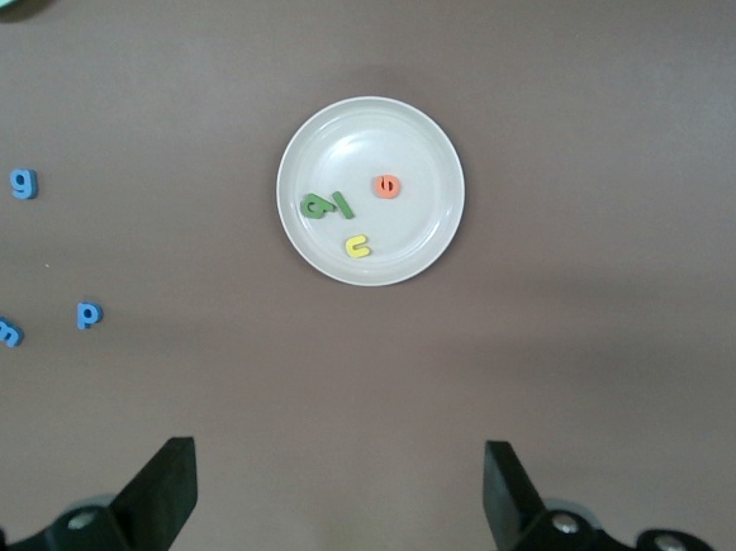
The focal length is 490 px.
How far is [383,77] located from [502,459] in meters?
0.46

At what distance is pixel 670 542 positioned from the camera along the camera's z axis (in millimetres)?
94

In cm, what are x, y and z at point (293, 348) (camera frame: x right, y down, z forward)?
(-8.9, 8.8, 59.0)

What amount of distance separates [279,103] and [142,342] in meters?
0.33

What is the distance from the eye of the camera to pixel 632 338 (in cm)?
55.7

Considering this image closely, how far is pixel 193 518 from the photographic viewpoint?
0.66 m

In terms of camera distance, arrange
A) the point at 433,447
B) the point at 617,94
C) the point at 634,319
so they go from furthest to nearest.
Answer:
the point at 433,447
the point at 634,319
the point at 617,94

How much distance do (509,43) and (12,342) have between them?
677 mm

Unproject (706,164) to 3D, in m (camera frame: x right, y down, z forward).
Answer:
(0.359, -0.118, 0.508)

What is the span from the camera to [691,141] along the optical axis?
0.50 metres

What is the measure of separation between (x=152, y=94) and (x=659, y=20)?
1.746 ft

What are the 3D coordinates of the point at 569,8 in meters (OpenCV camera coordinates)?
(0.203, -0.269, 0.484)

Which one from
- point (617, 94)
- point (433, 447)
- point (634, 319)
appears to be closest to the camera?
point (617, 94)

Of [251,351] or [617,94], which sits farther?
[251,351]

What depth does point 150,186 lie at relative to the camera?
55.7 centimetres

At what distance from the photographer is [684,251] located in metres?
0.53

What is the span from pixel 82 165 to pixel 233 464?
1.329 feet

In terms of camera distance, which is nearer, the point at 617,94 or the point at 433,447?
the point at 617,94

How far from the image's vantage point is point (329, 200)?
1.775 ft

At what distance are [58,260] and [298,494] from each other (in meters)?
0.41

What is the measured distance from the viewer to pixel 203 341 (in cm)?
59.7

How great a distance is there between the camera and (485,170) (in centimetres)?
52.6

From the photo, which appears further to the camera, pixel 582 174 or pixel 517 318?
pixel 517 318
